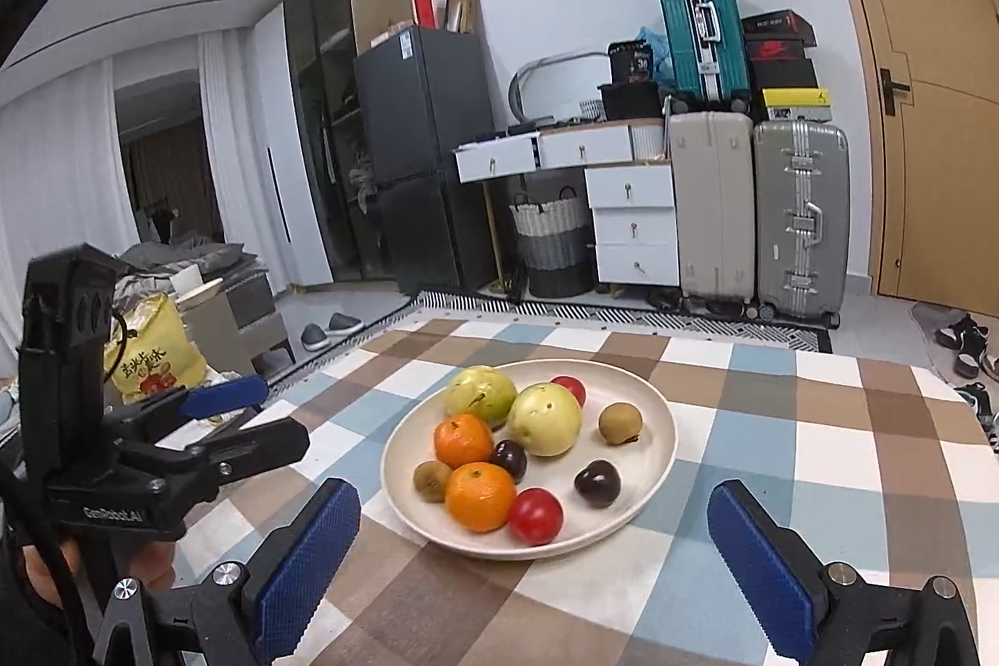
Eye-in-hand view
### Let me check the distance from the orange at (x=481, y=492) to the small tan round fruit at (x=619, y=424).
123mm.

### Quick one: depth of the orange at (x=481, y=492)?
262mm.

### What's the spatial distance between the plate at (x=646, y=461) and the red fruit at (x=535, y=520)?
108mm.

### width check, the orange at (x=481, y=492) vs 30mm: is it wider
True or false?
True.

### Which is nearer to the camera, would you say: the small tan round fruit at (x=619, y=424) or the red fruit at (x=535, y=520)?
The red fruit.

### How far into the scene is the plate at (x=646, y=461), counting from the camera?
310mm.

